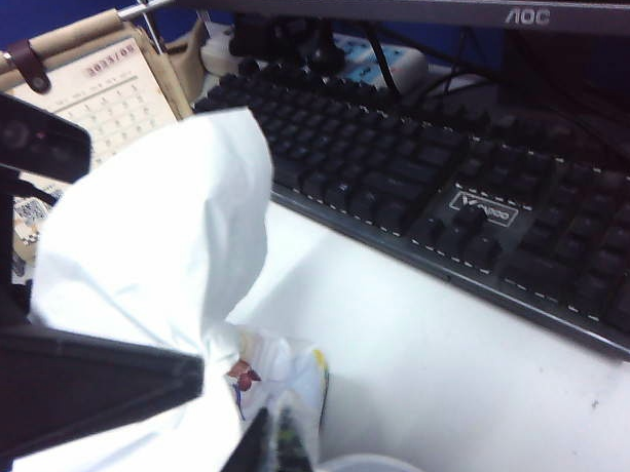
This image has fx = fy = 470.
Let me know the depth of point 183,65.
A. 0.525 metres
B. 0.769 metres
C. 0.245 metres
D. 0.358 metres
A
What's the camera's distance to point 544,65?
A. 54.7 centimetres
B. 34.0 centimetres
B
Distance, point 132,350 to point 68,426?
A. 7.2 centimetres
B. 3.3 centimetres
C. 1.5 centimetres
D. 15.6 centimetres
B
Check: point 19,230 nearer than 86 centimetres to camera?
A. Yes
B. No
A
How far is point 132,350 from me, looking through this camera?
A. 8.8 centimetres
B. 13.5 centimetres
B
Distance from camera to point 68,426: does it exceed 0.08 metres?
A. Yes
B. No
A
